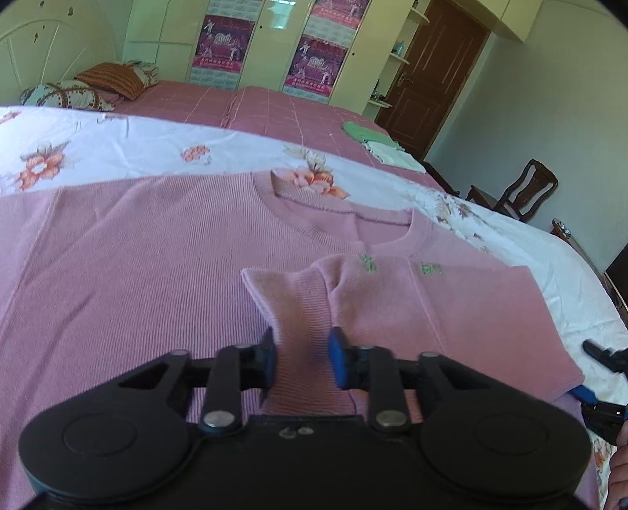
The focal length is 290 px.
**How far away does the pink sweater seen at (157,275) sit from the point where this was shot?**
Somewhere near 15.3 centimeters.

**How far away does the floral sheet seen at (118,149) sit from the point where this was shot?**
Somewhere near 23.1 centimeters.

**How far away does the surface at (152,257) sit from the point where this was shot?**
Somewhere near 16.0 centimeters.

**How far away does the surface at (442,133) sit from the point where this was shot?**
Somewhere near 286.0 centimeters.

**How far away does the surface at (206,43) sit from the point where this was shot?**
Somewhere near 155.9 centimeters.

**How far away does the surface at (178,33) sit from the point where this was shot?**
Somewhere near 144.6 centimeters.

